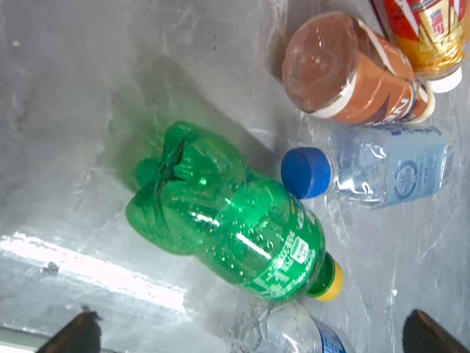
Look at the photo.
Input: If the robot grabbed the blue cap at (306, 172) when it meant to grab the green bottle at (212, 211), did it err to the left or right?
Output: right
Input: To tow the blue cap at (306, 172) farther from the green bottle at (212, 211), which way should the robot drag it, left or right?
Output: right
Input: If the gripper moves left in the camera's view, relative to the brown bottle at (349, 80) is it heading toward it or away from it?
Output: away from it
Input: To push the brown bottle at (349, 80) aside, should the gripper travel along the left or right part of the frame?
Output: right
